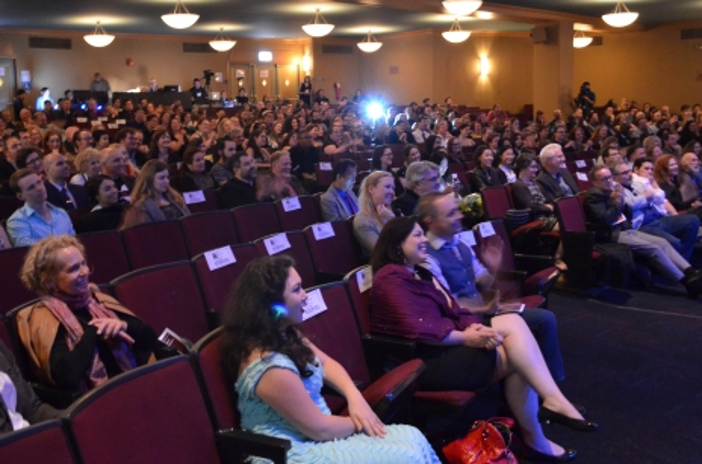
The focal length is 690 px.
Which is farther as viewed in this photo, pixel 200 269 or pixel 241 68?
pixel 241 68

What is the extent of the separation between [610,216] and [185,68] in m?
15.0

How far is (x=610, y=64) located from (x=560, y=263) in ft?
48.4

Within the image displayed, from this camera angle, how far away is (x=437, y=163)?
235 inches

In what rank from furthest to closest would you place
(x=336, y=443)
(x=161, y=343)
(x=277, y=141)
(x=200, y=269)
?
(x=277, y=141) > (x=200, y=269) > (x=161, y=343) > (x=336, y=443)

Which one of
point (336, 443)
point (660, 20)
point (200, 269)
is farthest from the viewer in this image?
point (660, 20)

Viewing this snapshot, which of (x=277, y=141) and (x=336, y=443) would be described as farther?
(x=277, y=141)

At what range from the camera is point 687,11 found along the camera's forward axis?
14172 millimetres

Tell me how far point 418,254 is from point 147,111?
10.1 m

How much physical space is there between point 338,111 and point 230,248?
39.6 feet

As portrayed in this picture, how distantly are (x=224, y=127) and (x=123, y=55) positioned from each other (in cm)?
991

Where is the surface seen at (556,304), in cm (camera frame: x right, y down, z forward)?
(141, 50, 485)

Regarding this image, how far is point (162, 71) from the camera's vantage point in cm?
1766

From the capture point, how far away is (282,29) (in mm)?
16336

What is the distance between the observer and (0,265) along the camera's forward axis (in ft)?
9.60

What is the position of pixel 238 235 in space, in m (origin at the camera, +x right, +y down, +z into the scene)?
(-0.70, 0.02, 4.24)

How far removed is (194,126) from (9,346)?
763 cm

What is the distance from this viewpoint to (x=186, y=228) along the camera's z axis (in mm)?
3899

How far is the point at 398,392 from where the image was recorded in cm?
226

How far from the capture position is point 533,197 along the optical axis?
5741 millimetres

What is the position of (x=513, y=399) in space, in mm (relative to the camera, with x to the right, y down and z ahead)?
(622, 643, 2698)

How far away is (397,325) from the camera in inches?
106

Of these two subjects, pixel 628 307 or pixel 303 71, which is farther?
pixel 303 71
